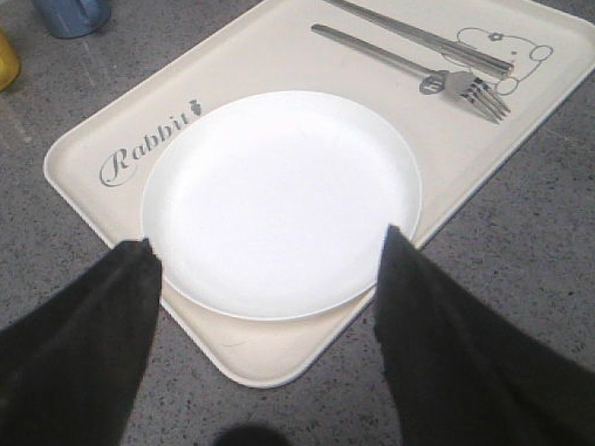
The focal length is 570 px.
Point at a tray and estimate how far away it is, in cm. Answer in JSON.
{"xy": [98, 164], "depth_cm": 44.0}
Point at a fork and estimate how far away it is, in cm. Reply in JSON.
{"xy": [463, 86], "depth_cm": 43.8}
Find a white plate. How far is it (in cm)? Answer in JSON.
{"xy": [271, 203], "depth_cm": 38.9}
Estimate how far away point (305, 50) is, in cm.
49.6
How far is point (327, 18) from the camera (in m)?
0.520
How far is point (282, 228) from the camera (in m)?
0.374
